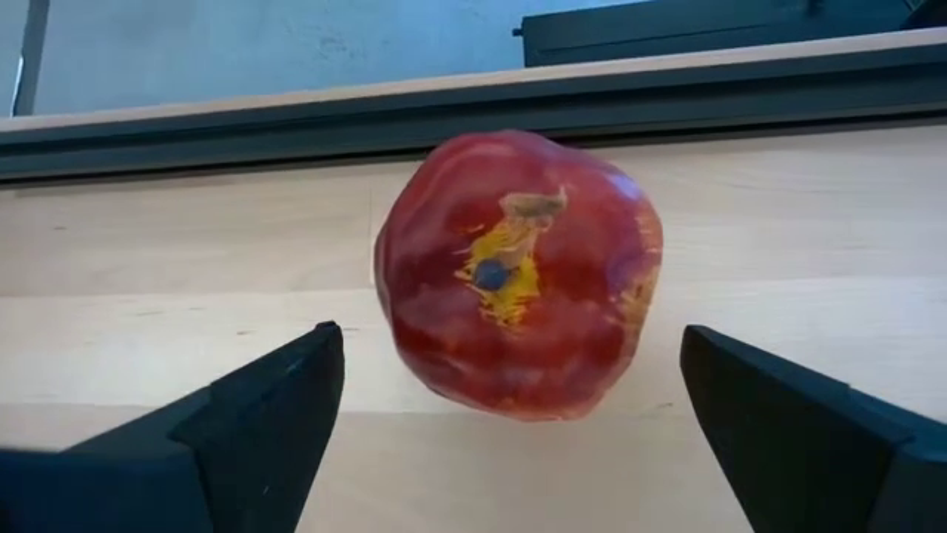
hand lateral shift for the dark rail at (443,110) - 21 millimetres to the left
the dark rail at (443,110) axial distance ahead of gripper - 99 millimetres
the red apple at (517,274) separation from fingertips - 20 millimetres
